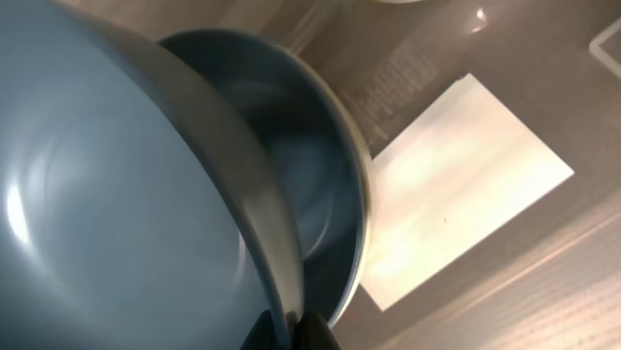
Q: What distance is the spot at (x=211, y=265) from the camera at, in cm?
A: About 13.1 centimetres
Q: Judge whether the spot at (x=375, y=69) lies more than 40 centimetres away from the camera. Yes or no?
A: No
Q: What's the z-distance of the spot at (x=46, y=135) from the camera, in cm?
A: About 12.2 centimetres
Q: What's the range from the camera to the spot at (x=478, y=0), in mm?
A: About 214 millimetres
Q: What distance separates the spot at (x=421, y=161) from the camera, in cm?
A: About 22.8 centimetres
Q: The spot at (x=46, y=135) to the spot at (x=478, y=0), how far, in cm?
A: About 20.8 centimetres
